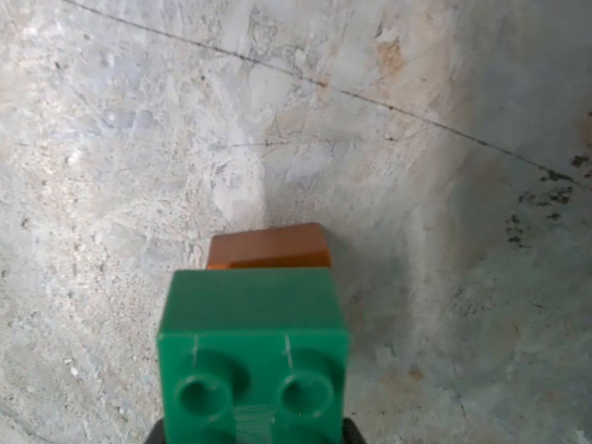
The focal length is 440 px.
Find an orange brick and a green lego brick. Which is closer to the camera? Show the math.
Orange brick: pixel (288, 245), depth: about 11.3 cm
Green lego brick: pixel (254, 329), depth: about 7.2 cm
Depths: 7.2 < 11.3
Closer to the camera: green lego brick
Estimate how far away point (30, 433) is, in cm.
14.4
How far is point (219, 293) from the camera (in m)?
0.08
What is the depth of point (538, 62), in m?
0.12
